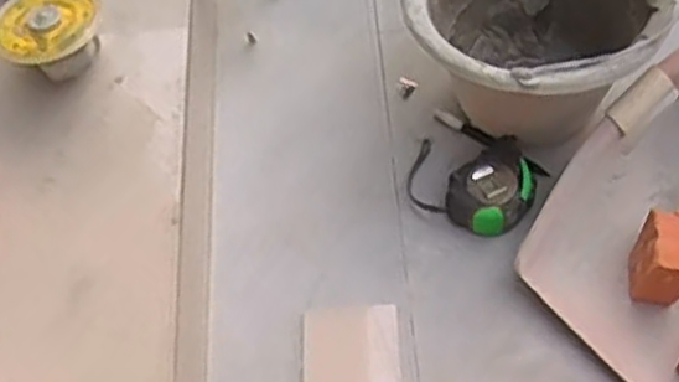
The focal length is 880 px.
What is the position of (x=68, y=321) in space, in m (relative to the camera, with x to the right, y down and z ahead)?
(-0.219, 0.108, 0.754)

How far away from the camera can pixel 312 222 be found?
88.9cm

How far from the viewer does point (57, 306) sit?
2.498 ft

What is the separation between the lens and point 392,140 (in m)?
0.94

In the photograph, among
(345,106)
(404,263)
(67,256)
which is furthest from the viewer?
(345,106)

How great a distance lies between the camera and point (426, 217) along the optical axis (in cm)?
88.4

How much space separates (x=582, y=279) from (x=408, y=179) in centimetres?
21.1

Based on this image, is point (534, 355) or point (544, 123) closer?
point (534, 355)

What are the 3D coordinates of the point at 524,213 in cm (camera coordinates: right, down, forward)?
(18.3, 2.2, 85.2)

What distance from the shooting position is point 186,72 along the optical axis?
0.90 metres

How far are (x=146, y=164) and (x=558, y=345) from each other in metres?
0.41

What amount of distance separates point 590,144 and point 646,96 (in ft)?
0.23

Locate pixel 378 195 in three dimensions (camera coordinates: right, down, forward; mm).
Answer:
(41, 5, 903)

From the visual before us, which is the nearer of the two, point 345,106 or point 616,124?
point 616,124

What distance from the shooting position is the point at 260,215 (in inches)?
34.72

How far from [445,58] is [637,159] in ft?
0.72

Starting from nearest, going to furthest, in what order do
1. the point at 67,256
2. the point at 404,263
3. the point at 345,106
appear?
the point at 67,256 → the point at 404,263 → the point at 345,106

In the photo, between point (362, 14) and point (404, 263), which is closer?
point (404, 263)

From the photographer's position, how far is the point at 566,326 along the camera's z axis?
792mm

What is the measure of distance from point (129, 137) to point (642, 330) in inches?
20.18

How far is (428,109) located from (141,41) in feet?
0.98

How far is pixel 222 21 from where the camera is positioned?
41.03 inches

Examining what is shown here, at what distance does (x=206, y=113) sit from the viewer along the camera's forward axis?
90.1 centimetres
